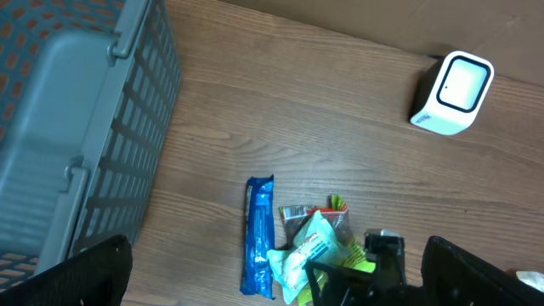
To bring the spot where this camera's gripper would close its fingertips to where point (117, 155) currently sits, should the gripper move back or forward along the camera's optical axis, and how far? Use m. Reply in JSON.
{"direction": "forward", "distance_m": 0.171}

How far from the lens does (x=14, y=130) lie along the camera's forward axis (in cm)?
44.5

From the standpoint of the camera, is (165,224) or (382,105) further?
(382,105)

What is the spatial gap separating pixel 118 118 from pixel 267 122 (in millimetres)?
287

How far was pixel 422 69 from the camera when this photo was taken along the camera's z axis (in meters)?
0.552

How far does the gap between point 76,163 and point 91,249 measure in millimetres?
156

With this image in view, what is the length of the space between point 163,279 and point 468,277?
1.534 ft

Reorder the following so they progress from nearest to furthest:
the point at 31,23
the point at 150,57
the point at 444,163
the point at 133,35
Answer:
the point at 133,35 < the point at 150,57 < the point at 31,23 < the point at 444,163

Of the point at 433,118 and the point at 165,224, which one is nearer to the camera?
the point at 165,224

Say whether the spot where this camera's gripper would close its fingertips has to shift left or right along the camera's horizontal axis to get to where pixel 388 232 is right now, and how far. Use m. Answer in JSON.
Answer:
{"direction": "right", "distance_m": 0.140}

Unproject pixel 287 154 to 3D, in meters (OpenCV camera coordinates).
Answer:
(0.026, 0.001, 0.497)

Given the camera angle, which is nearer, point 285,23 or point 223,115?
point 223,115

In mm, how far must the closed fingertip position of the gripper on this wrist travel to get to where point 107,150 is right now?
206

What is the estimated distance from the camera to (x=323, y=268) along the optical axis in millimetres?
363

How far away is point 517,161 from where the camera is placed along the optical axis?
53.4 cm

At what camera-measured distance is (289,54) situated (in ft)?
1.748

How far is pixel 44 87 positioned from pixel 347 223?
1.831 ft

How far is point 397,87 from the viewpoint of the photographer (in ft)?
1.772

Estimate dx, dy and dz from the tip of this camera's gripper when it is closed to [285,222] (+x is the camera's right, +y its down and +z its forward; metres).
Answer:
(0.021, 0.080, 0.364)

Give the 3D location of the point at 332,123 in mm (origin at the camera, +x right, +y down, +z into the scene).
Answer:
(111, -56, 515)

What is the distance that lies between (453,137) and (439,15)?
0.224 m

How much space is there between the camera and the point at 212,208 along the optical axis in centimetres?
46.8

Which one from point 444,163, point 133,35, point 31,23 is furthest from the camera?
point 444,163

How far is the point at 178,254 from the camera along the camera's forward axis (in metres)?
0.450

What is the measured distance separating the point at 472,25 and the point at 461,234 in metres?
0.367

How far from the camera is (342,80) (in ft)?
1.748

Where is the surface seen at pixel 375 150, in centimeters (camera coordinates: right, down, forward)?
(19.0, -0.7, 51.2)
